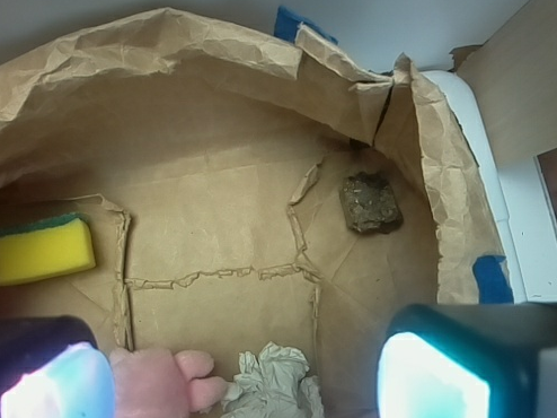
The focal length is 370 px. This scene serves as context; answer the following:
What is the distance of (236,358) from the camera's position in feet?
0.678

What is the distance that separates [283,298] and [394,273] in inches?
2.67

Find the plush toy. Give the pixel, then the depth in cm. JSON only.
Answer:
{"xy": [159, 392], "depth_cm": 15.9}

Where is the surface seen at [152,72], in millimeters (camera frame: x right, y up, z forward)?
(-50, 55, 145)

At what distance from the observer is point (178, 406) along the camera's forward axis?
16.4 cm

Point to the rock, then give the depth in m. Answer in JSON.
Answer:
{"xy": [370, 202], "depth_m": 0.207}

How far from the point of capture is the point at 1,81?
12.2 centimetres

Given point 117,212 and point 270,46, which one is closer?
point 270,46

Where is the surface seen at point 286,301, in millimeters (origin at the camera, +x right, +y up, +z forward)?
(5, -53, 216)

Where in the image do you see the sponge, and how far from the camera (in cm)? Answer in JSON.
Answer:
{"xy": [38, 250], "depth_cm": 17.9}

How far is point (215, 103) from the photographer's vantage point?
0.674ft

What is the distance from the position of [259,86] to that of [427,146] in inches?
3.08

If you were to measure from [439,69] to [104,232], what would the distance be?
240 millimetres

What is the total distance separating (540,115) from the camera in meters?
0.208

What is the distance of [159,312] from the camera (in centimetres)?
20.5

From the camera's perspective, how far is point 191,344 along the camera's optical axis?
0.205 meters

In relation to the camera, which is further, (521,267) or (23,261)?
(521,267)

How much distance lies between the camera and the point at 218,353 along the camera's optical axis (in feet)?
0.676

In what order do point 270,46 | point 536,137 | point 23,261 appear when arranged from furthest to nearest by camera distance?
1. point 536,137
2. point 23,261
3. point 270,46
